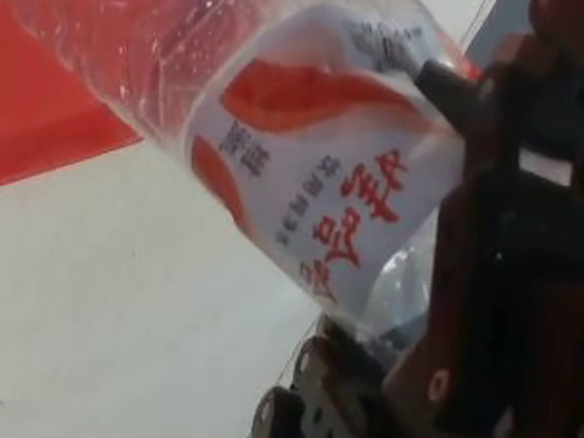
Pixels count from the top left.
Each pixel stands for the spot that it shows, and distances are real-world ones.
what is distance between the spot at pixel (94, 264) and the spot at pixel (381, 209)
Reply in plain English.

~29.7cm

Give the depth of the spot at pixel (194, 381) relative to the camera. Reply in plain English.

Estimated at 63.1cm.

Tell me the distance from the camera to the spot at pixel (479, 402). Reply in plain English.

15.4cm, roughly.

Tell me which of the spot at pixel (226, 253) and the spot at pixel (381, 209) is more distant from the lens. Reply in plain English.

Looks like the spot at pixel (226, 253).

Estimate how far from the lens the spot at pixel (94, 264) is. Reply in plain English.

That's 47.9cm.

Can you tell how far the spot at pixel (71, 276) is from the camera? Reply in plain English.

Estimated at 47.3cm.

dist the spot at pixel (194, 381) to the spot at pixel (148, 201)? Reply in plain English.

About 18.1cm.

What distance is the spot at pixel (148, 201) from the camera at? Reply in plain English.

It's about 47.8cm away.

